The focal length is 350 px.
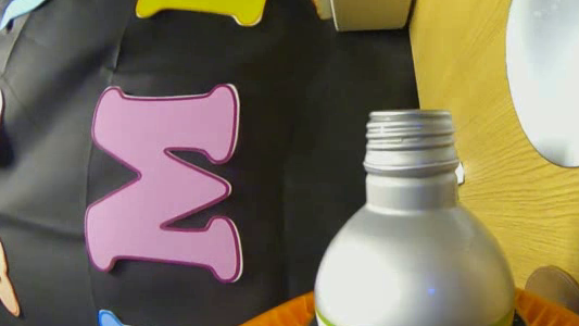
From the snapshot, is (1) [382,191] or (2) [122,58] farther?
(2) [122,58]

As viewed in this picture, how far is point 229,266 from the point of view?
0.534m

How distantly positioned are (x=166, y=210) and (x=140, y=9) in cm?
49.3

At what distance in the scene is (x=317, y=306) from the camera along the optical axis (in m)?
0.101

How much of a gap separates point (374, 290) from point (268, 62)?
61.3 centimetres

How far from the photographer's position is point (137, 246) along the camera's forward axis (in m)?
0.546

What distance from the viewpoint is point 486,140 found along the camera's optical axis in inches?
11.79

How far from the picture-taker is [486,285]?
76mm

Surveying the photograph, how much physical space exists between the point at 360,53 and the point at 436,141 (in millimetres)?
613

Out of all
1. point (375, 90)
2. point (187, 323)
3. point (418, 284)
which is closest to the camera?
point (418, 284)

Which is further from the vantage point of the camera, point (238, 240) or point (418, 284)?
point (238, 240)

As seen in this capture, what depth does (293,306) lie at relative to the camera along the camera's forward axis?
0.126 meters

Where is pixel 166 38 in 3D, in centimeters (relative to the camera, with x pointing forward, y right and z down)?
(65.2, -27.4, -27.1)

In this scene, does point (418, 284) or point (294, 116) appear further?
point (294, 116)

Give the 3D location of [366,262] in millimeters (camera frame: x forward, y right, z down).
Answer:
(87, 19, 30)

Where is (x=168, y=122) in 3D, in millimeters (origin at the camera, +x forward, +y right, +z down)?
(603, -224, -75)

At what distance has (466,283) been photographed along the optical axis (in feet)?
0.248

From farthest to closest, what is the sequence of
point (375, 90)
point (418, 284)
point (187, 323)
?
point (375, 90) → point (187, 323) → point (418, 284)

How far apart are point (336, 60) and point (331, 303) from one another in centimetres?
61.4

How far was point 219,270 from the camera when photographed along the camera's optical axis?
0.532 metres

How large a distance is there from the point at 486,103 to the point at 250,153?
0.397 meters

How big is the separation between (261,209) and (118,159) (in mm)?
285

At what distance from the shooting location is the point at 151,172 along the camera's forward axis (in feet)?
1.895
